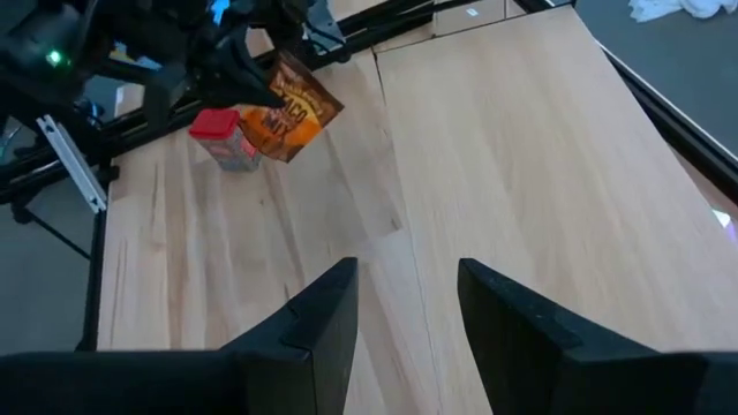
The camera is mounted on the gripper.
Prompt: is the gripper right of the orange-brown packet
True or false?
Response: true

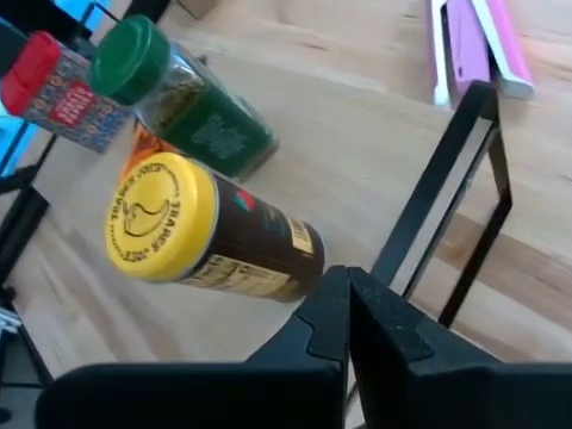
Prompt: is the gripper right of the green-lidded jar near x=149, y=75
True or false?
Response: true

